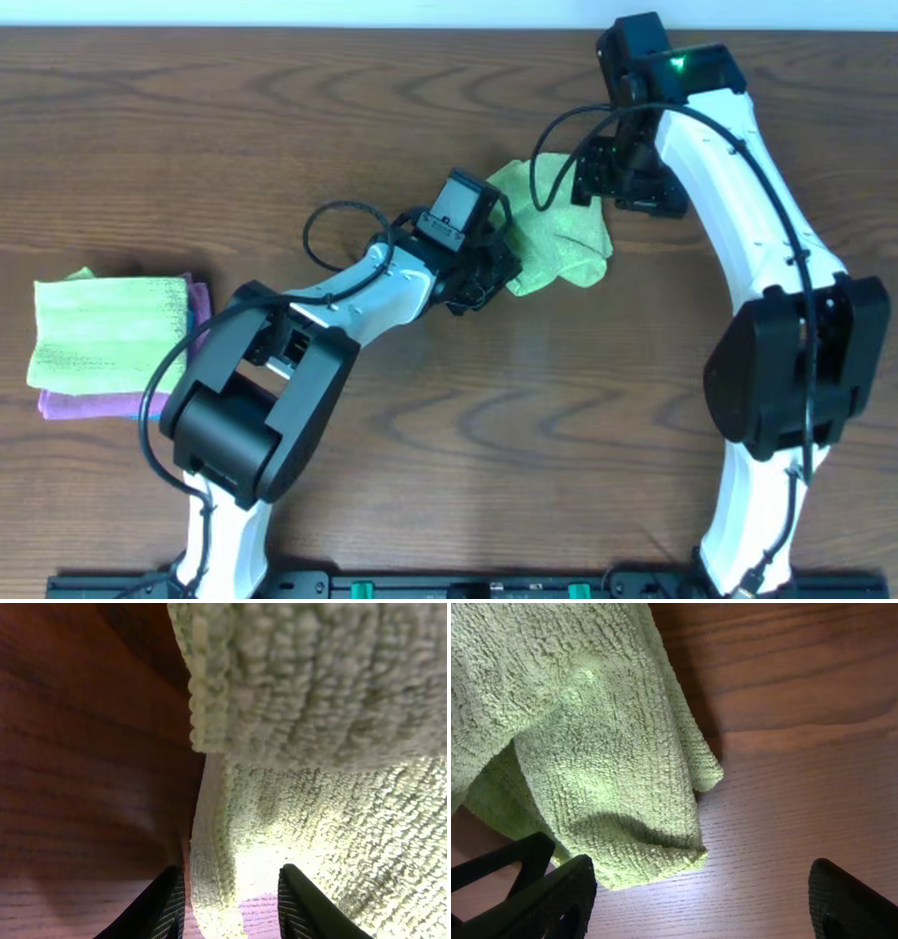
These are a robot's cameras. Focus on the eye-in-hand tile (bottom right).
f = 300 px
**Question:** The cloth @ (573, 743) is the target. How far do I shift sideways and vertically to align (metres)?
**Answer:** left: 0.060 m, then up: 0.023 m

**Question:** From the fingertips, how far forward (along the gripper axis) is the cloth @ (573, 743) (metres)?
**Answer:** about 0.062 m

